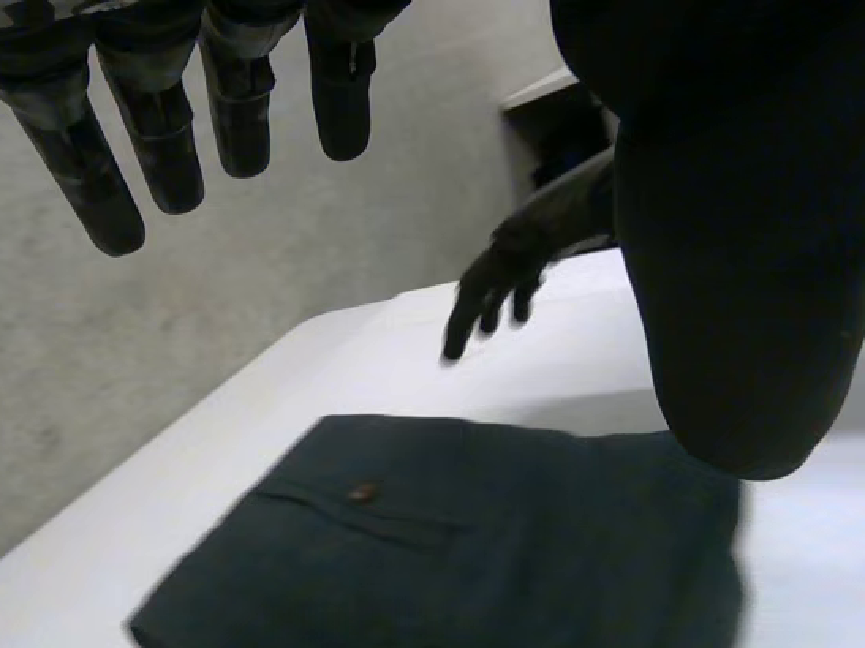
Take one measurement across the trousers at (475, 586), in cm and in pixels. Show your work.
Physical size ≈ 33.1 cm
Edges: (158, 586), (744, 586)
Apparent size = 744 - 158 = 586 px
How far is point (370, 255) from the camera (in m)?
1.14
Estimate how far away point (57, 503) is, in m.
0.67
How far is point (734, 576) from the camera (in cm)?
26.4
